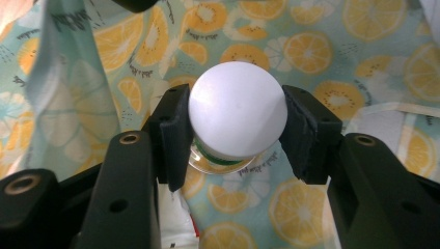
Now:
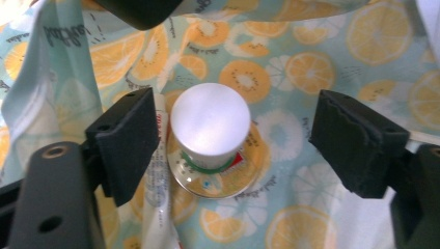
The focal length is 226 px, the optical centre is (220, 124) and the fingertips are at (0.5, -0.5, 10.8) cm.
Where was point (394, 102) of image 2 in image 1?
[390, 76]
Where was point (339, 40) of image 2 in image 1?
[336, 18]
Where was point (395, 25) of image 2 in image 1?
out of view
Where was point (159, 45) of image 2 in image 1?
[159, 31]
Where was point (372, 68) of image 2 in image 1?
[368, 45]
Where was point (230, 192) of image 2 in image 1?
[235, 168]
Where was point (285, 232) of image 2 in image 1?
[287, 202]
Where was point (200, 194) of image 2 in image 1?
[207, 170]
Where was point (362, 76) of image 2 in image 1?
[359, 53]
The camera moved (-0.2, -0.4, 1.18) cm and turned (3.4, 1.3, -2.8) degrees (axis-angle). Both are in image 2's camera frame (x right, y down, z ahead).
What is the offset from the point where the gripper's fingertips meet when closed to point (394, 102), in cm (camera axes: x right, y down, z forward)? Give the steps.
Match in image 1: (390, 76)
Lens distortion: small
Corrected for the turn = (390, 76) rotated by (-3.4, -1.3, 2.8) degrees = (382, 99)
Parallax in x = 382 − 394 = -12 px
Pixels from centre = 382 − 220 = 162 px
Depth = (focal length × move right − pixels from centre × move ahead) / parallax = (226 × (-0.2) − 162 × 1.18) / (-12) = (-45.2 − 191.16) / (-12) = -236.36 / (-12) = 19.7 cm
Right of the camera ≈ 15.4 cm
Down from the camera ≈ -2.0 cm
Offset = (right, down, depth) − fingertips = (15.4, -2.0, 19.7) − (0.5, -0.5, 10.8) = (14.9, -1.5, 8.9) cm
If I closed now, would that point be between the fingertips? no
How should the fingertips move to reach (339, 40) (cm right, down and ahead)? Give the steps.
Match in image 1: (336, 18)
Lens distortion: small
Corrected for the turn = (336, 18) rotated by (-3.4, -1.3, 2.8) degrees = (331, 40)
Parallax in x = 331 − 339 = -8 px, too small to triangulate
Estimated depth ≈ 21.8 cm
Right of the camera ≈ 11.7 cm
Down from the camera ≈ -8.2 cm
Offset = (right, down, depth) − fingertips = (11.7, -8.2, 21.8) − (0.5, -0.5, 10.8) = (11.2, -7.7, 11.0) cm
If I closed now, would that point be between the fingertips? no
